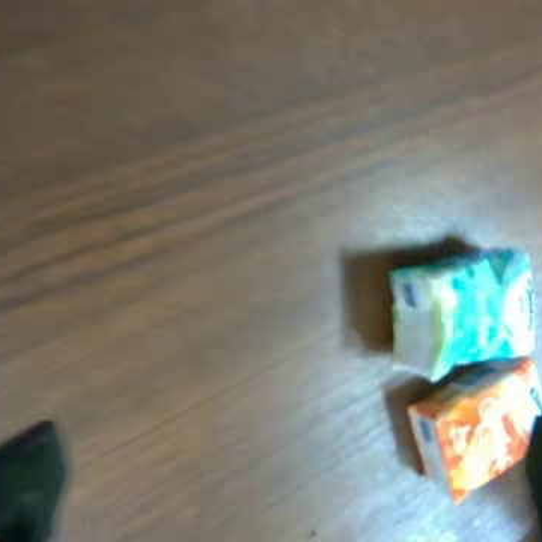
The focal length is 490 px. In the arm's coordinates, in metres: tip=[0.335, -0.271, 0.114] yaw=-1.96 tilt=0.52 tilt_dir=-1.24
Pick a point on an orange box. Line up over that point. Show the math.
Orange box: pixel (471, 422)
Where the gripper would land: (180, 318)
Error right in the image ≈ 0.143 m
Error up in the image ≈ -0.062 m
Image right, in the arm's axes = (cos(yaw), sin(yaw)) = (cos(-1.96), sin(-1.96)) = (-0.379, -0.925)
Image up, in the arm's axes = (-sin(yaw), cos(yaw)) = (0.925, -0.379)
Move = error right * image right + error up * image up = 0.143 * (-0.379, -0.925) + (-0.062) * (0.925, -0.379) = (-0.112, -0.109) m
Target = tip + move = (0.335, -0.271) + (-0.112, -0.109) = (0.223, -0.380) m
Length of the move = sqrt((-0.112)^2 + (-0.109)^2) = 0.156 m
Lined up before the move (within 0.02 m)? 0.156 >= 0.02, so no
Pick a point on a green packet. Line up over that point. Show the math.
Green packet: pixel (462, 295)
Where the gripper would land: (180, 318)
Error right in the image ≈ 0.125 m
Error up in the image ≈ 0.007 m
Image right, in the arm's axes = (cos(yaw), sin(yaw)) = (cos(-1.96), sin(-1.96)) = (-0.379, -0.925)
Image up, in the arm's axes = (-sin(yaw), cos(yaw)) = (0.925, -0.379)
Move = error right * image right + error up * image up = 0.125 * (-0.379, -0.925) + 0.007 * (0.925, -0.379) = (-0.041, -0.118) m
Target = tip + move = (0.335, -0.271) + (-0.041, -0.118) = (0.294, -0.389) m
Length of the move = sqrt((-0.041)^2 + (-0.118)^2) = 0.125 m
Lined up before the move (within 0.02 m)? 0.125 >= 0.02, so no
